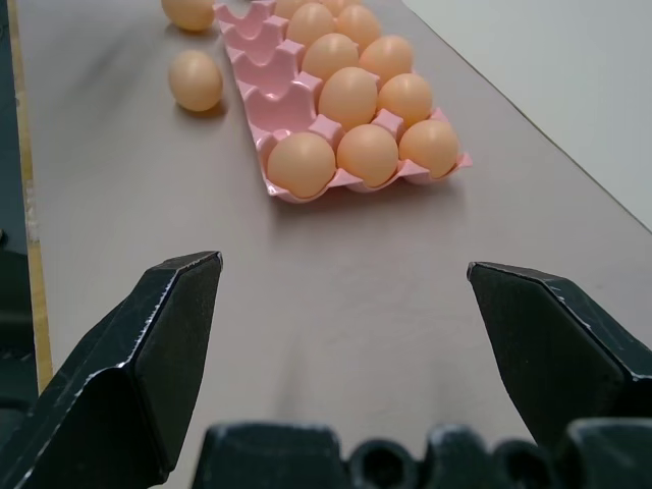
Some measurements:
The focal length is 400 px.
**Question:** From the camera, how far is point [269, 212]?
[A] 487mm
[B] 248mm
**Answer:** [B]

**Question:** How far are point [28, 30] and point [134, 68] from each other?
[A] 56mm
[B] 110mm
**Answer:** [B]

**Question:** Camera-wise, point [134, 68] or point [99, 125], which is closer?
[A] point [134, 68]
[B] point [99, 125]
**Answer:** [B]

